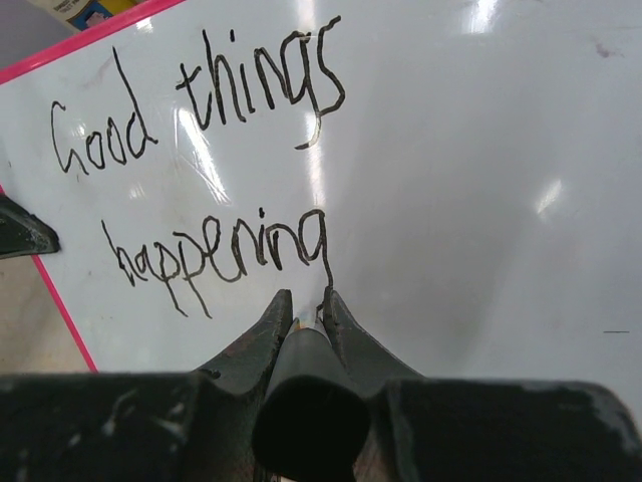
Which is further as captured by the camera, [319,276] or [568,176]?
[319,276]

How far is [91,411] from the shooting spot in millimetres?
32

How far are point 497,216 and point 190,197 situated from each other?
14.9 centimetres

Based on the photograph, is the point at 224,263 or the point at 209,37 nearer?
the point at 209,37

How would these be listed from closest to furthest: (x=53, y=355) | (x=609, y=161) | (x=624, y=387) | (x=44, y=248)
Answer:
(x=609, y=161) < (x=624, y=387) < (x=44, y=248) < (x=53, y=355)

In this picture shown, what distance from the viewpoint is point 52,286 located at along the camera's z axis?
273 millimetres

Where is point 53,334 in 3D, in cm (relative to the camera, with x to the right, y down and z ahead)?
(-29.8, 10.1, 43.3)

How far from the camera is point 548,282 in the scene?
0.167 m

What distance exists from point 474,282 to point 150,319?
197mm

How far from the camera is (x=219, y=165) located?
0.192 m

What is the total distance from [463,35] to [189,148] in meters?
0.132

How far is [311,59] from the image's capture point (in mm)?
159

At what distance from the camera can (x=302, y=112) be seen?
16.9 cm

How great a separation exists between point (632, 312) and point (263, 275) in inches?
6.62

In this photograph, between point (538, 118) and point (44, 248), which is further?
point (44, 248)

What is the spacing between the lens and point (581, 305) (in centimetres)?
16.5

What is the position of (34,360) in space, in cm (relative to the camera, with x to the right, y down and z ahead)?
(-32.0, 13.0, 43.3)

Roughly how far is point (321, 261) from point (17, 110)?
0.196m

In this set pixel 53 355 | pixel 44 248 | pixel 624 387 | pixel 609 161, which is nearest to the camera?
pixel 609 161

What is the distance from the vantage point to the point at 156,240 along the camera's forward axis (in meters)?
0.225

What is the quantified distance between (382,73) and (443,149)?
0.039 metres

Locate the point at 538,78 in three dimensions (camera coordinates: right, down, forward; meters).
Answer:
(0.077, -0.058, 0.137)

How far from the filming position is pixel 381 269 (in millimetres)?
190
